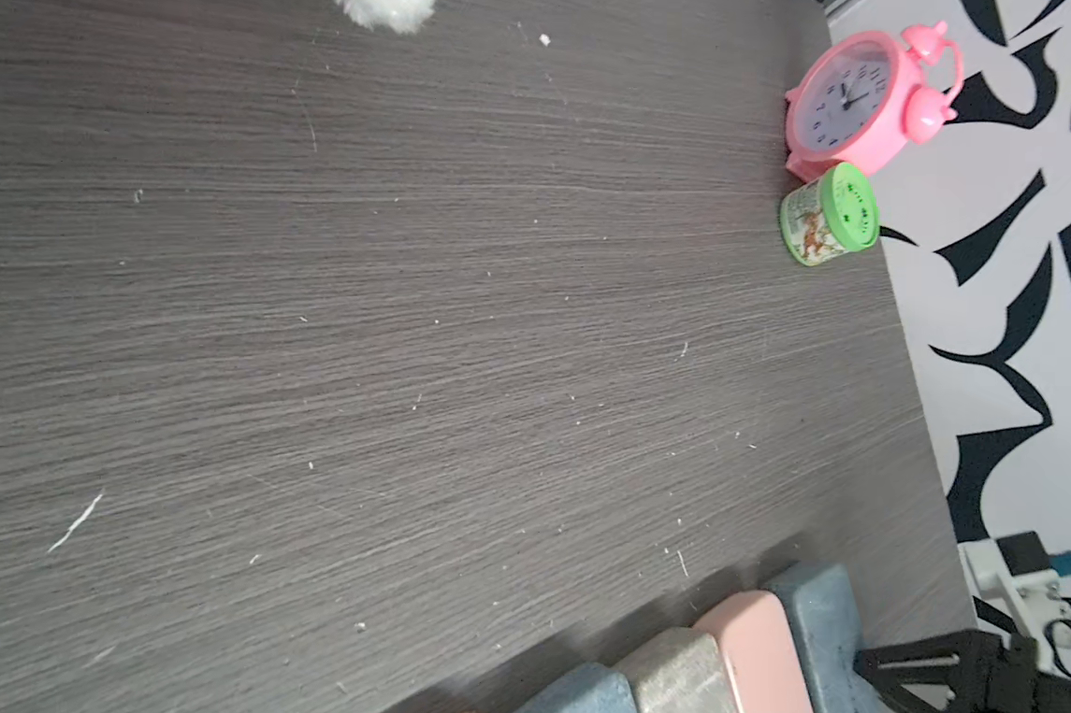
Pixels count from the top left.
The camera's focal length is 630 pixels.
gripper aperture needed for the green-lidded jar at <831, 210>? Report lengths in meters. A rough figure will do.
0.08 meters
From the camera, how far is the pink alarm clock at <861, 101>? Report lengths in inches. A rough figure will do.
20 inches
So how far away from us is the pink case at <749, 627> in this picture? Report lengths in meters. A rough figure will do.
0.38 meters
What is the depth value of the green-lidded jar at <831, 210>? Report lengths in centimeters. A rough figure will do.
50 centimeters
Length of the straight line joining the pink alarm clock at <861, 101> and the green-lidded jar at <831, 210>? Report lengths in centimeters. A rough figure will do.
9 centimeters
